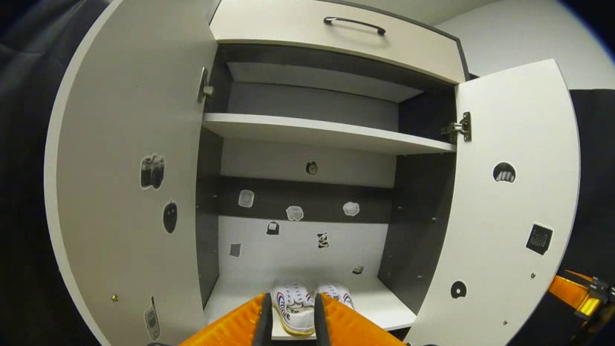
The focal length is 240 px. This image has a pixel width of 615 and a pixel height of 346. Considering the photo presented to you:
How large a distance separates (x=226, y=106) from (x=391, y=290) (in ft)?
2.426

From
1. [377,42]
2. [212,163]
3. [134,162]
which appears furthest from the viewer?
[212,163]

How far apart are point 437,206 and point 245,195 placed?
0.475 metres

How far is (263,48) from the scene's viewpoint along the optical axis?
35.8cm

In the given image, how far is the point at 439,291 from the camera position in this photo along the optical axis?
36.6cm

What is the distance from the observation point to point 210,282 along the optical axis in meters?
0.479

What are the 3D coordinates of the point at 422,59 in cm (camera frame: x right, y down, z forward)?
(22.0, -24.9, 36.6)

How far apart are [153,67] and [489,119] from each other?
1.513 feet

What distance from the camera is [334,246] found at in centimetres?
65.5

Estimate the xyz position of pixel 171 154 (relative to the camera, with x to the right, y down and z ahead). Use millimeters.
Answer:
(-144, -25, 223)

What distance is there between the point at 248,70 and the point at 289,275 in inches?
25.62

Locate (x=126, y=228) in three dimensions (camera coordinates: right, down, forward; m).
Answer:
(-0.136, 0.044, 0.136)

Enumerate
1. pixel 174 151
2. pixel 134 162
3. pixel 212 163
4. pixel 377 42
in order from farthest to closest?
pixel 212 163 > pixel 377 42 > pixel 174 151 > pixel 134 162

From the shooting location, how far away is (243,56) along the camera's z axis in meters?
0.392

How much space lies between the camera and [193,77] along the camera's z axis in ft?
0.838

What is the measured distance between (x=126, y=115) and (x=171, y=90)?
8.4cm

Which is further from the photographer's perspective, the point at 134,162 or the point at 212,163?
the point at 212,163

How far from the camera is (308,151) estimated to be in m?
0.628

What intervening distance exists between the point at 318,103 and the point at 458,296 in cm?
61.7

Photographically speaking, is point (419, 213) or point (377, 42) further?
point (419, 213)

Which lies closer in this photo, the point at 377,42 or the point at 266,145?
the point at 377,42

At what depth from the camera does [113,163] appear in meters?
0.121

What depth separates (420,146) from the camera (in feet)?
1.395
